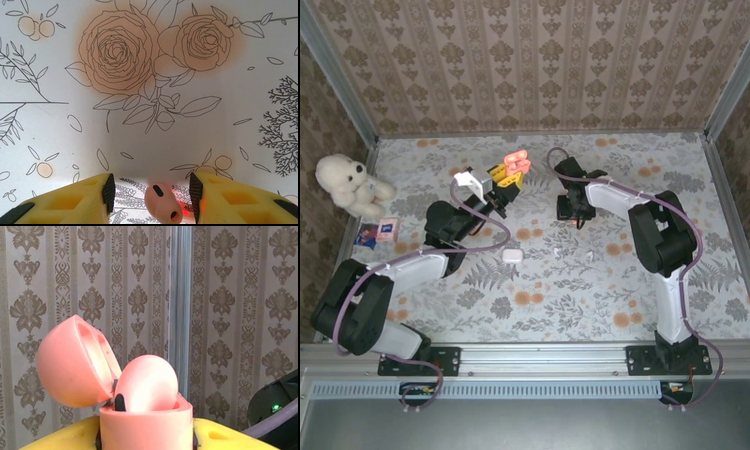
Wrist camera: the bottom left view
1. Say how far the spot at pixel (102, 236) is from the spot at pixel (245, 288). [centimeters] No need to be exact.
35 centimeters.
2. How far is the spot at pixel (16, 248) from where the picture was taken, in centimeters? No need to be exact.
51 centimeters.
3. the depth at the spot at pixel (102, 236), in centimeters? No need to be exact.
65 centimeters.
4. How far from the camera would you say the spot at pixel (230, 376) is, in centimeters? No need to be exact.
82 centimeters.
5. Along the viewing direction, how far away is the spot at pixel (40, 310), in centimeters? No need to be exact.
56 centimeters.
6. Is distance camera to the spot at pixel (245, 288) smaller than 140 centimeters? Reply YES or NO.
YES.
